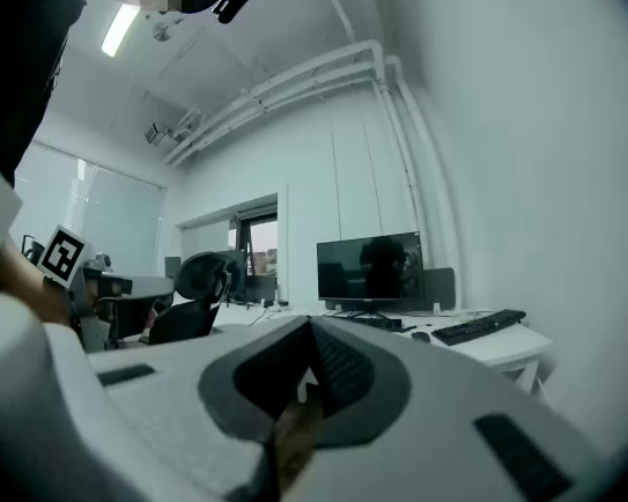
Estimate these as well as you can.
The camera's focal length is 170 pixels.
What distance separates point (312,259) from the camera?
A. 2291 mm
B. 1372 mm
B
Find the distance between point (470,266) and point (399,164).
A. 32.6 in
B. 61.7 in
A
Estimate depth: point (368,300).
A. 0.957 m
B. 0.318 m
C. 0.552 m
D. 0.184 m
A
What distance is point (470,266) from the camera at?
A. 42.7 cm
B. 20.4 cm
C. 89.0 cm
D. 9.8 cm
C
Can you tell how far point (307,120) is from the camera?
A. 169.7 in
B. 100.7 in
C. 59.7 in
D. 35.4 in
C
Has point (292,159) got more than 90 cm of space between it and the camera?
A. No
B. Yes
B
